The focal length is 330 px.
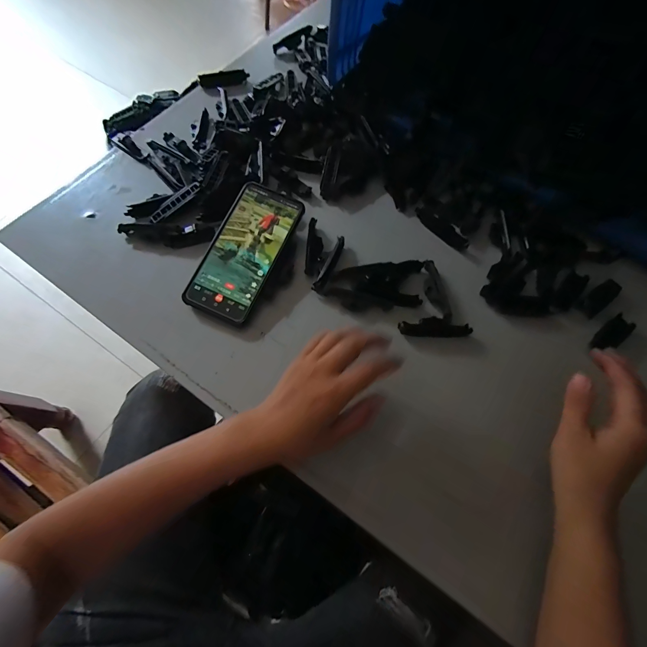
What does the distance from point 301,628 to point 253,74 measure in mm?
799

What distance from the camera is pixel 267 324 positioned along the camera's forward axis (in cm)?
37.3

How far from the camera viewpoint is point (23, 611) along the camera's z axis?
197mm

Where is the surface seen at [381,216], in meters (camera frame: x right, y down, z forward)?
(0.080, -0.147, 0.448)

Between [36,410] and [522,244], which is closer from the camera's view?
[522,244]

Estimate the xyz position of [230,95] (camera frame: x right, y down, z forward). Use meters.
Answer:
(-0.147, -0.359, 0.513)

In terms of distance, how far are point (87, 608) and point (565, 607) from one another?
459 mm

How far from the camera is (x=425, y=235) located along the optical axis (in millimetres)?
432

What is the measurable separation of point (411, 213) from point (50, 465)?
71.5 centimetres

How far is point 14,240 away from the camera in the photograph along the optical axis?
1.317 ft

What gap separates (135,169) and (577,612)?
666 millimetres

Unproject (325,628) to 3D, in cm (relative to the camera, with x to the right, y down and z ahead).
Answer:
(0.3, 36.5, 38.9)

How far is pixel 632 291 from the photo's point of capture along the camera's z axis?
402 mm

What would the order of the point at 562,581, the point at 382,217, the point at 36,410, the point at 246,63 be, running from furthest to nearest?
the point at 36,410
the point at 246,63
the point at 382,217
the point at 562,581

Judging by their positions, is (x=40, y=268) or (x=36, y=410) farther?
(x=36, y=410)

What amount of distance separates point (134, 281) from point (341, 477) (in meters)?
0.329

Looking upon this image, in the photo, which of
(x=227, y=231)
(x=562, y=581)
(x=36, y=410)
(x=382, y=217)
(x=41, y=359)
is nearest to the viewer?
(x=562, y=581)

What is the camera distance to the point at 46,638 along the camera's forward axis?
37.2cm

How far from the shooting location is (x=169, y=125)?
49.2cm

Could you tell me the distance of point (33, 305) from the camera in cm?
127.1

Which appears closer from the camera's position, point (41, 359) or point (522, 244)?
point (522, 244)

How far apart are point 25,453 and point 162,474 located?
0.492m

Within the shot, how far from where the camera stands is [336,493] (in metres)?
0.307
